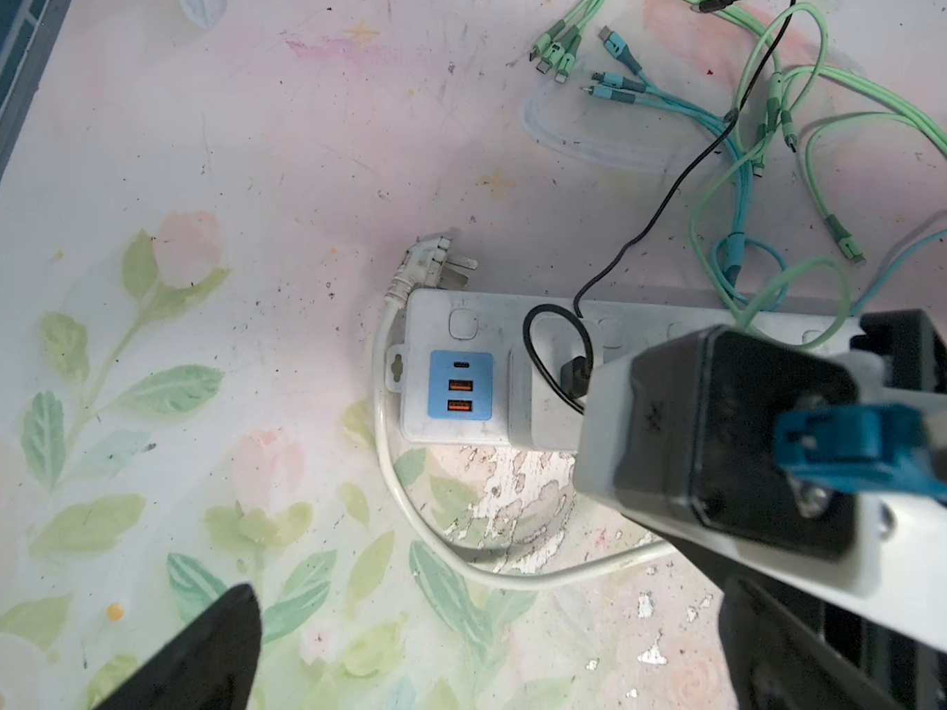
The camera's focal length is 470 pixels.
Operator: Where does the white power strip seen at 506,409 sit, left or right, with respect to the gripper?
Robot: right
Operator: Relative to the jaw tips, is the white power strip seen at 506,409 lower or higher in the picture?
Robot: higher
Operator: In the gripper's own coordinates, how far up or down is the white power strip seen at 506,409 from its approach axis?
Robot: down by 2.4 inches
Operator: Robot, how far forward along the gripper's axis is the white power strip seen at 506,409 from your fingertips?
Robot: ~5.7 inches
